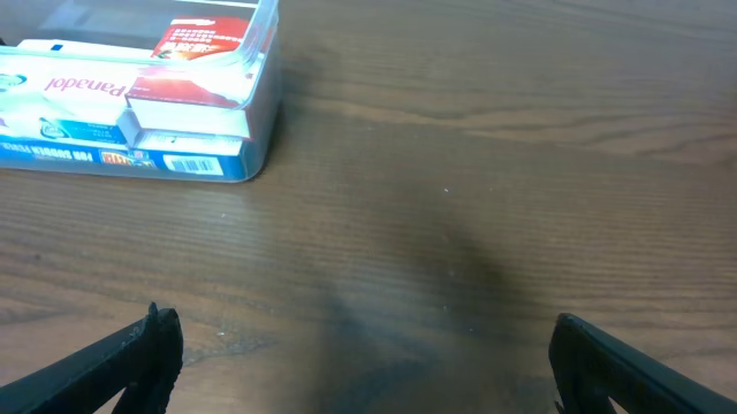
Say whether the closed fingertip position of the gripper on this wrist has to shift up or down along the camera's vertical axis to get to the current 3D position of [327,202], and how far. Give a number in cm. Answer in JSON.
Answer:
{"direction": "up", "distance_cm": 3.6}

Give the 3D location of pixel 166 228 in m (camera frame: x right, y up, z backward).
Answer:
(-0.124, -0.014, -0.232)

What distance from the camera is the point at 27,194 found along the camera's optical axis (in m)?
0.239

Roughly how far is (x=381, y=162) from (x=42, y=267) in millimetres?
218

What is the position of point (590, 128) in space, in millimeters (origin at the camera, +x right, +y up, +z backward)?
(192, 66, -316)

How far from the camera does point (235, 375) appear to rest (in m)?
0.186

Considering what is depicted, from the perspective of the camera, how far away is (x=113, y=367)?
2.77 inches

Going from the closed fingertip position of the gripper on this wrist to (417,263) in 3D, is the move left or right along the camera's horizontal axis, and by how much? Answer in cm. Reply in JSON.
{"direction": "right", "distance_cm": 3.2}

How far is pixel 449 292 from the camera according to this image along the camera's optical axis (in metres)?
0.220

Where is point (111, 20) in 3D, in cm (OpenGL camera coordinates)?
(-19.4, 14.2, -28.3)

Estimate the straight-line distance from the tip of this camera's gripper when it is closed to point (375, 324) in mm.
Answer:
115

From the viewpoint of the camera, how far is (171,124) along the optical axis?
0.223m

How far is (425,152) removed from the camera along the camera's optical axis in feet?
0.939

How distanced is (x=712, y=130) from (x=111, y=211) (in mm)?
480

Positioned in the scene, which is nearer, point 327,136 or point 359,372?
point 359,372

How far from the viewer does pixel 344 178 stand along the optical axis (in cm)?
26.5

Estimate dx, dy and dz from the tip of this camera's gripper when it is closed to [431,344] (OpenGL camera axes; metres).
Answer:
(0.036, -0.040, -0.106)

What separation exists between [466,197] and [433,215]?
0.101 ft

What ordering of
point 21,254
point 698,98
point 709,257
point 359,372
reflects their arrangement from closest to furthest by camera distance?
point 359,372 < point 21,254 < point 709,257 < point 698,98

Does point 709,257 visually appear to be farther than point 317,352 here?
Yes

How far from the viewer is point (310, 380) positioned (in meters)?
0.187

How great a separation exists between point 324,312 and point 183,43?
0.192m

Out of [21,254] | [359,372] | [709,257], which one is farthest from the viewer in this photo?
[709,257]

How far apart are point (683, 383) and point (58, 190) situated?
316 millimetres

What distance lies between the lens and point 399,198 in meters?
0.259

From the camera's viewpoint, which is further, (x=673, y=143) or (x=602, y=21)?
(x=602, y=21)

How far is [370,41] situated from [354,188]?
18.8cm
